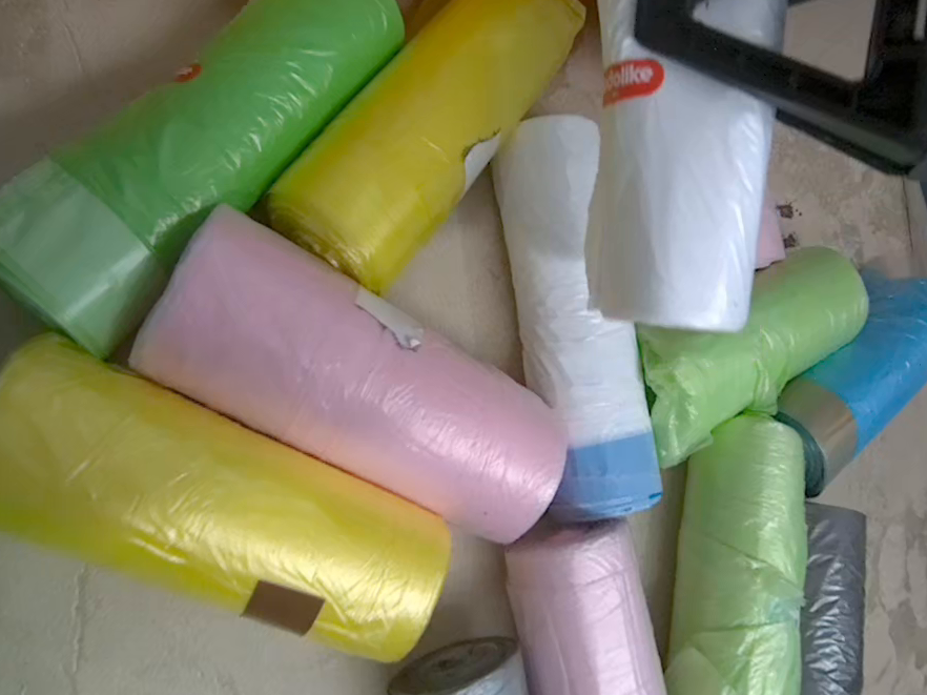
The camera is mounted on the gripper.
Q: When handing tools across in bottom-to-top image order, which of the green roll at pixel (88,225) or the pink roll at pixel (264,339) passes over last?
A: The green roll
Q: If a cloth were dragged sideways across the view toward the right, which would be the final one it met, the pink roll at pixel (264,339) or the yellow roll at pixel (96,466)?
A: The pink roll
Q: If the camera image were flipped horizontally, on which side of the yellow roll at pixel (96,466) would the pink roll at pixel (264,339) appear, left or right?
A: Left
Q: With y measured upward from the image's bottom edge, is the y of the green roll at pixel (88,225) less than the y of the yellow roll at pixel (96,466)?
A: No
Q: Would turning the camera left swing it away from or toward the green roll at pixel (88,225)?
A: Toward
